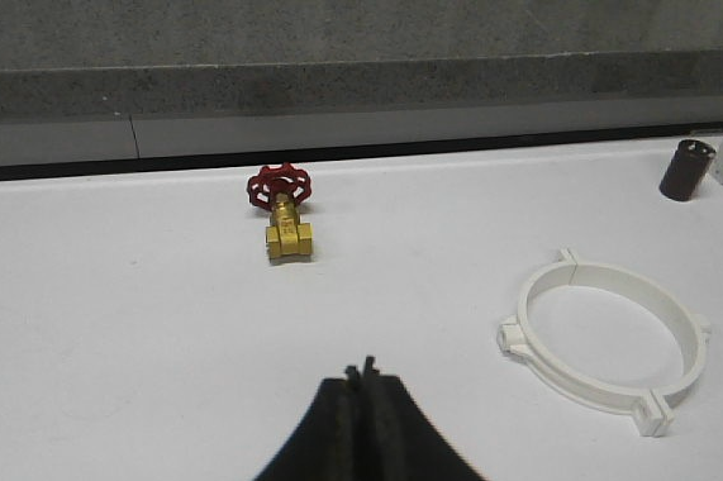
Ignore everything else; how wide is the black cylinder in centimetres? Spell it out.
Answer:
three centimetres
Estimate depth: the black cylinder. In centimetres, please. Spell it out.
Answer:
fifty-three centimetres
